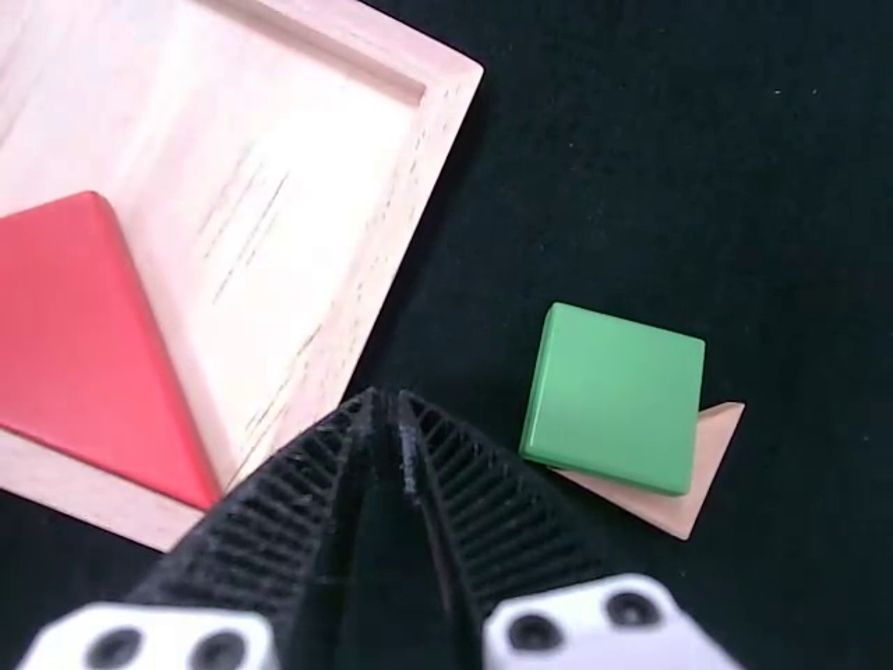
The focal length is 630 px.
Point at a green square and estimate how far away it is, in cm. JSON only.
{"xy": [614, 397], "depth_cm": 13.5}
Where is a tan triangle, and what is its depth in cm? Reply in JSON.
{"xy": [698, 473], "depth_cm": 14.3}
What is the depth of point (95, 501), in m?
0.13
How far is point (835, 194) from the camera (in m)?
0.16
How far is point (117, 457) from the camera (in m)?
0.13
